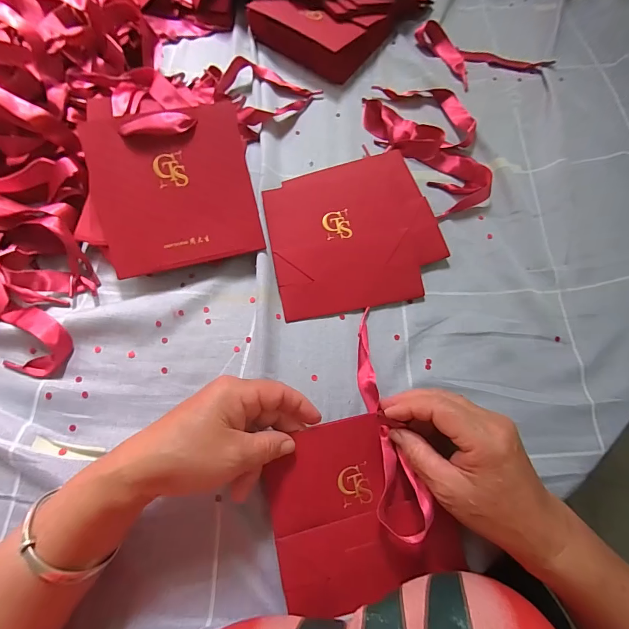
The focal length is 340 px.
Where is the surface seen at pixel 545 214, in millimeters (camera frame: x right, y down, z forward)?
(261, -114, 384)

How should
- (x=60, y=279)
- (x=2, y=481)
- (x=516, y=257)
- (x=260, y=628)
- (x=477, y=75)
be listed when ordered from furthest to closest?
(x=477, y=75), (x=516, y=257), (x=60, y=279), (x=2, y=481), (x=260, y=628)

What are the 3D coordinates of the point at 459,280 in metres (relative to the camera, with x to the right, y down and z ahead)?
(0.151, -0.035, 0.352)

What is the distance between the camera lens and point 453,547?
266 millimetres

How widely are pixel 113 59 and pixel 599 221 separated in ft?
1.857

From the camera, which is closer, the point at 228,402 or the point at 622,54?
the point at 228,402

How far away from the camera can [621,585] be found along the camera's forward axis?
21.9 centimetres

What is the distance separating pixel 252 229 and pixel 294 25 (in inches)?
11.79

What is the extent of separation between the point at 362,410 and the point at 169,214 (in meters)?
0.250

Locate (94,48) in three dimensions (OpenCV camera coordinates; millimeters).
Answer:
(-237, -286, 365)

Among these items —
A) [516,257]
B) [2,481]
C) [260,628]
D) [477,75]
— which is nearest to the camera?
[260,628]

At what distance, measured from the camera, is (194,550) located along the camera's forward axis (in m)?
0.259

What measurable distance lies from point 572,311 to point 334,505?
0.304 m

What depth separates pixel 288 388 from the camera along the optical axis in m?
0.254

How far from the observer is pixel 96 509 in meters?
0.192

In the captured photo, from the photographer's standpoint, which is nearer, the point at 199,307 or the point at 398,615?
the point at 398,615

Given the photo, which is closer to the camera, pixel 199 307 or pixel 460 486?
pixel 460 486

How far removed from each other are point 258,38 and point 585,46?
0.467 meters

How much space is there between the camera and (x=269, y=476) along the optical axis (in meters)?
0.265

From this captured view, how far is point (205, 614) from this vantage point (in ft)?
0.805

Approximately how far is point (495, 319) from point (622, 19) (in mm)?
560

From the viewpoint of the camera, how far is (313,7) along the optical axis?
0.442m

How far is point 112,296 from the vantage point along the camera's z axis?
1.057ft
